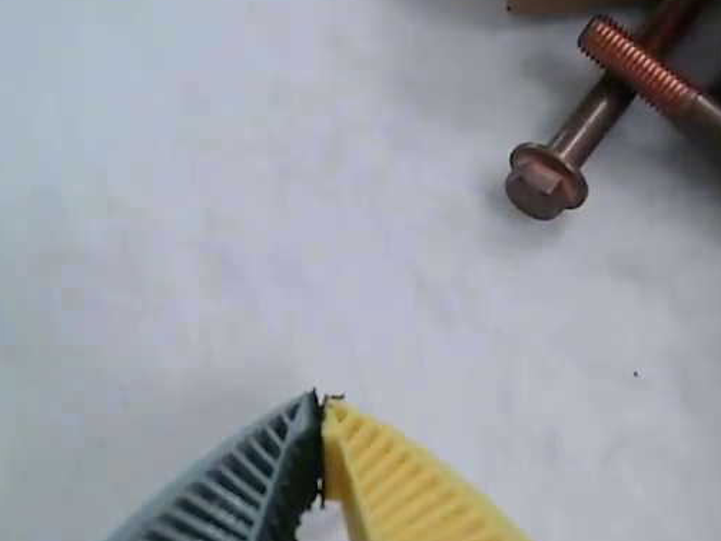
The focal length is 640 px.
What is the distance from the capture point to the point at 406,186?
172mm

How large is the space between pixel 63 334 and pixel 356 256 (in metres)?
0.08

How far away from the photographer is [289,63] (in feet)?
0.63

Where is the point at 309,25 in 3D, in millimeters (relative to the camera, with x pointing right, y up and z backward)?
(-15, 72, -196)

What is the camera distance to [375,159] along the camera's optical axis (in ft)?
0.58

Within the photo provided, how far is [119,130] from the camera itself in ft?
0.64

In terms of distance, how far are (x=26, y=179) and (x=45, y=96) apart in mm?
29

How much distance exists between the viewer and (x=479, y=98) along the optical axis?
17.7 centimetres

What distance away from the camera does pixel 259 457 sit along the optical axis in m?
0.11

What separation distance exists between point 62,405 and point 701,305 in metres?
0.16

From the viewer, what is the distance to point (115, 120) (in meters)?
0.20

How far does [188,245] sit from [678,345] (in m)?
0.13

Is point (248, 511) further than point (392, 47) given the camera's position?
No

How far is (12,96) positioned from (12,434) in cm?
10.7

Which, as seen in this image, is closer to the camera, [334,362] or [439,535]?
[439,535]

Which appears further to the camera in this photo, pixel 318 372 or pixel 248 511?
pixel 318 372

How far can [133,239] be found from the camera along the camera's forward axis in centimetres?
18.3

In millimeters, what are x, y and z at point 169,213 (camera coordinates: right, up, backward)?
(-54, 16, -183)

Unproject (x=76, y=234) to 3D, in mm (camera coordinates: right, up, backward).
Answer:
(-82, 10, -187)

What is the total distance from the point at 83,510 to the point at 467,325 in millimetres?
106

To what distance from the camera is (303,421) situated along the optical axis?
11.8 centimetres
